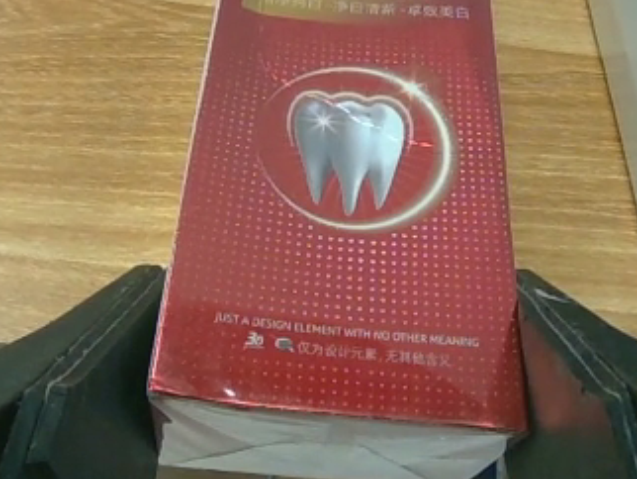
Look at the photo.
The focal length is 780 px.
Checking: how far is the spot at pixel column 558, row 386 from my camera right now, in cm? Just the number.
10.3

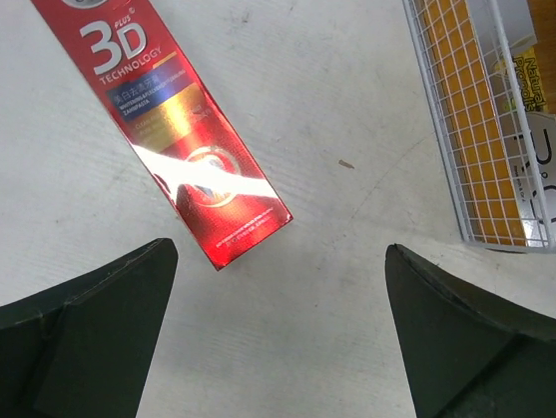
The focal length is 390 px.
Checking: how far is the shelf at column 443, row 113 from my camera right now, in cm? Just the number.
28.3

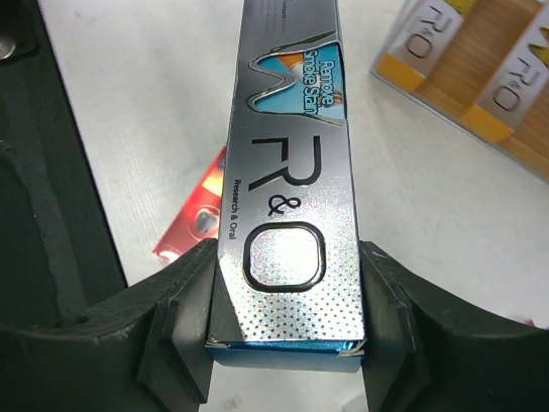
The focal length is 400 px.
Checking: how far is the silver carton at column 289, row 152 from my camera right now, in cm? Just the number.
14.7

